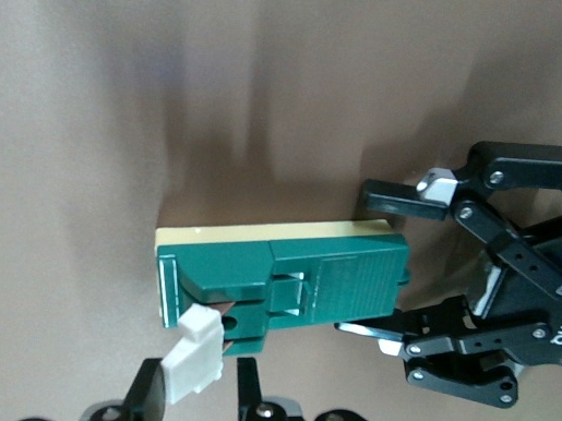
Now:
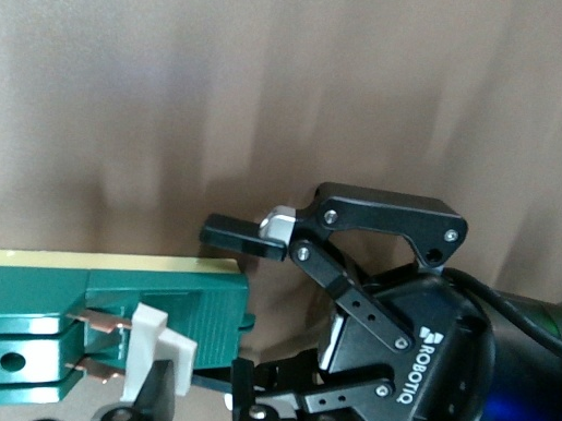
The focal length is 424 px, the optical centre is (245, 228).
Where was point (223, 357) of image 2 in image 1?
[382, 308]
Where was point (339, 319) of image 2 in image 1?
[496, 269]
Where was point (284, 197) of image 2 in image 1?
[433, 157]
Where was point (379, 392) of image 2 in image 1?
[536, 334]
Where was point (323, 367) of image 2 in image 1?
[477, 313]
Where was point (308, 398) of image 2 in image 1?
[462, 341]
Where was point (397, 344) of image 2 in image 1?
[559, 291]
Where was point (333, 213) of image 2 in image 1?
[499, 173]
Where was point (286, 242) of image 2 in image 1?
[447, 203]
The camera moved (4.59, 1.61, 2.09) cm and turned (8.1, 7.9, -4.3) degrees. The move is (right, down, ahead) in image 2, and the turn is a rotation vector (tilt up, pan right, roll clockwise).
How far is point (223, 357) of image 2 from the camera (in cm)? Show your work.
Same point in image 1: (382, 308)
Lens distortion: small
Without the rotation = (382, 308) rotated by (-8.1, -7.9, 4.3) degrees = (315, 376)
Shift in x = 315 - 223 = 92 px
Pixels from centre = 315 - 245 = 70 px
Depth = (focal length * move right - pixels from centre * move ahead) / shift = (424 * 4.59 - 70 * 2.09) / 92 = (1946.16 - 146.3) / 92 = 1799.86 / 92 = 19.6 cm
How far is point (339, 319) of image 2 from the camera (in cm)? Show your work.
Same point in image 1: (496, 269)
Lens distortion: small
Without the rotation = (496, 269) rotated by (-8.1, -7.9, 4.3) degrees = (422, 342)
Shift in x = 422 - 339 = 83 px
Pixels from centre = 422 - 245 = 177 px
Depth = (focal length * move right - pixels from centre * move ahead) / shift = (424 * 4.59 - 177 * 2.09) / 83 = (1946.16 - 369.93) / 83 = 1576.23 / 83 = 19.0 cm
